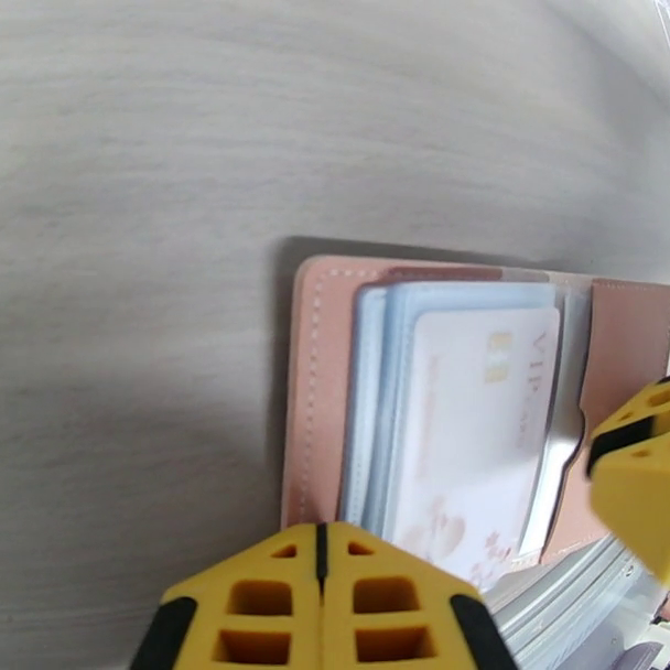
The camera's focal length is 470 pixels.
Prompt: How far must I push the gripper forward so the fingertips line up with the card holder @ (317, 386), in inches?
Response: 0.5 inches.

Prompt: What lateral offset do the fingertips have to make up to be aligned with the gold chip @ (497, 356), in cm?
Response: Best guess: 4.2 centimetres right.

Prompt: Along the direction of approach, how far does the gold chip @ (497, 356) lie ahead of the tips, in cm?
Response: 2.8 centimetres along the approach axis.

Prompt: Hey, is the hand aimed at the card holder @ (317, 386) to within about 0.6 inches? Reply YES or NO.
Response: NO

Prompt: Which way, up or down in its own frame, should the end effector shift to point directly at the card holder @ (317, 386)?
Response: The gripper should go up.

